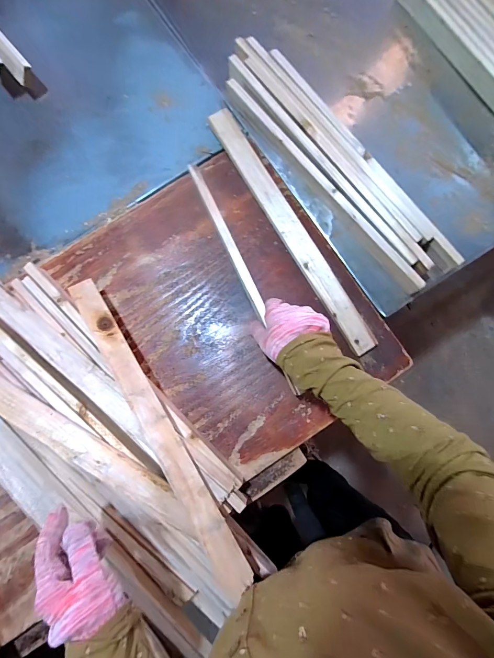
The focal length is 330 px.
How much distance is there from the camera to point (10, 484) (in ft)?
1.644

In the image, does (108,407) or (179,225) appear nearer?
(108,407)

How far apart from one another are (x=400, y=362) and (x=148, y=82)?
2.286ft

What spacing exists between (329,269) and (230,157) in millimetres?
271

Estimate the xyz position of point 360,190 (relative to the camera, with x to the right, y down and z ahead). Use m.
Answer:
(0.191, -0.232, 0.546)

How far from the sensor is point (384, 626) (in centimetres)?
19.2

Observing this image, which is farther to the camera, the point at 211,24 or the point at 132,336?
the point at 211,24

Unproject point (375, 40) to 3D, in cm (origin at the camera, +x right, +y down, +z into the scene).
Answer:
(25.3, -57.0, 64.1)

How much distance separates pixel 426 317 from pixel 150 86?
120.9cm

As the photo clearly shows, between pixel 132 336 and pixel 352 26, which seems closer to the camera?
pixel 132 336

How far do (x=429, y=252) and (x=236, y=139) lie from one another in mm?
389

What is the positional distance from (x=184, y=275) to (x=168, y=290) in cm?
3.8

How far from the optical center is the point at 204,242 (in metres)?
0.573

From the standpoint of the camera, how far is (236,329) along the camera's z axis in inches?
21.56

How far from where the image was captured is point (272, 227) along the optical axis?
1.869ft

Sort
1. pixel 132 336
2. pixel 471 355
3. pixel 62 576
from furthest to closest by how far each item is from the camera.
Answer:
pixel 471 355 > pixel 132 336 > pixel 62 576

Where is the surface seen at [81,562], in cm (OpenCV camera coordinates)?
(-16.7, 23.5, 32.8)

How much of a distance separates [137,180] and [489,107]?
679mm

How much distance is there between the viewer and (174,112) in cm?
61.4

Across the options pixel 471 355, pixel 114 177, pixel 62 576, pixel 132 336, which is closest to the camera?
pixel 62 576

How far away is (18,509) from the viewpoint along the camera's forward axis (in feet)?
1.690

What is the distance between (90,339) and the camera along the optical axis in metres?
0.501

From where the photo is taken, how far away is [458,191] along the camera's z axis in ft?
1.918
